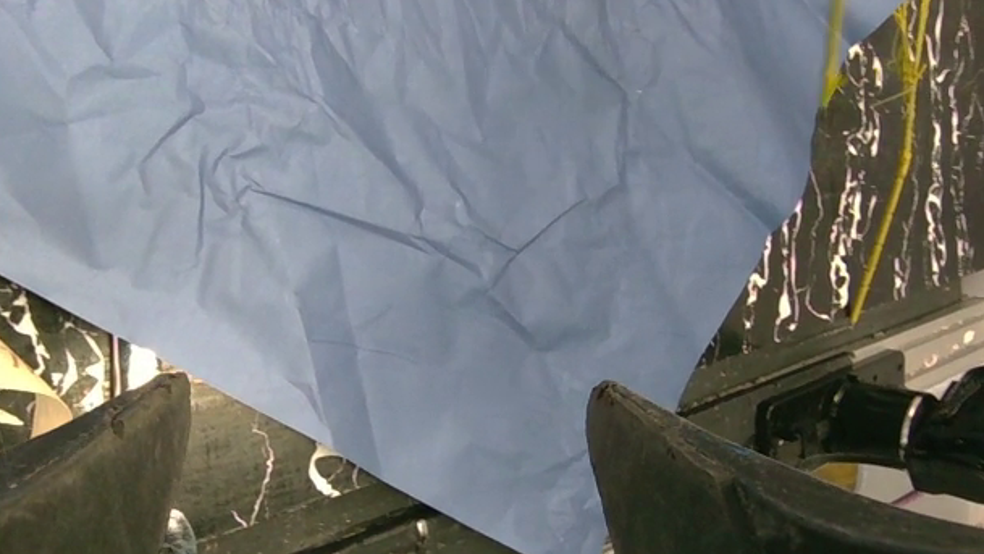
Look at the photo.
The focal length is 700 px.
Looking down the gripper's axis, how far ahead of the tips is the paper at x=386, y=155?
7.5 in.

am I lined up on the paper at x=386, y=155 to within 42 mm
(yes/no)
No.

